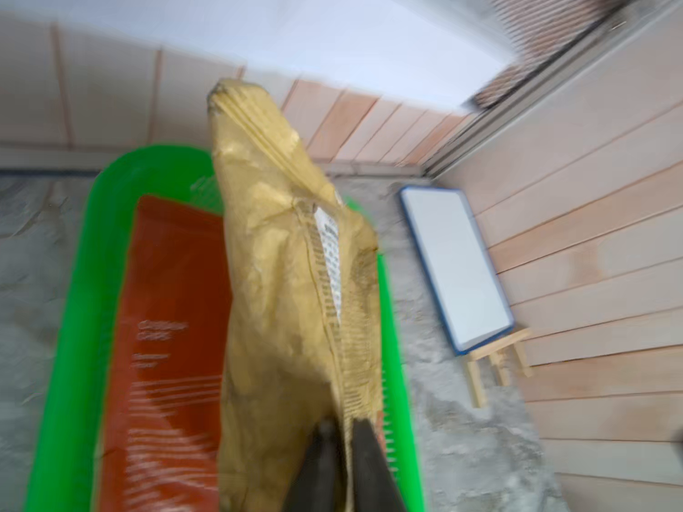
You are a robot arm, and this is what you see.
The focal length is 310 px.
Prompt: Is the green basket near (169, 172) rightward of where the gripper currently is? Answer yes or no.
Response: No.

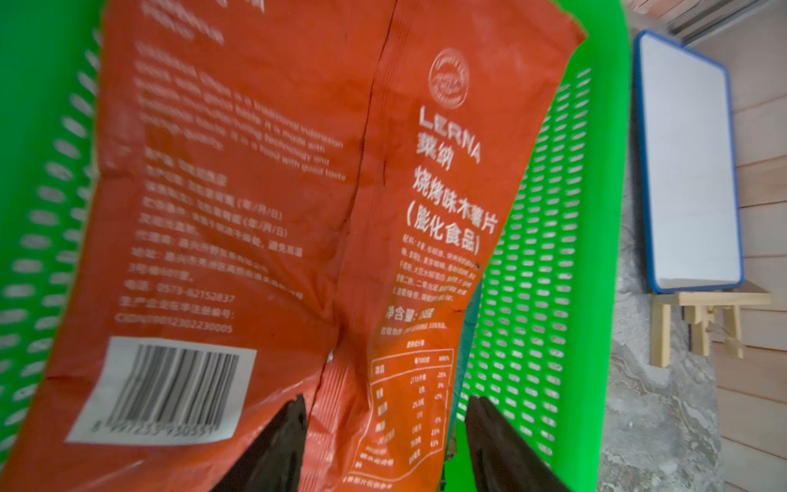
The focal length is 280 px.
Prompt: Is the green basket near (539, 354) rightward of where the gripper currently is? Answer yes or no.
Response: Yes.

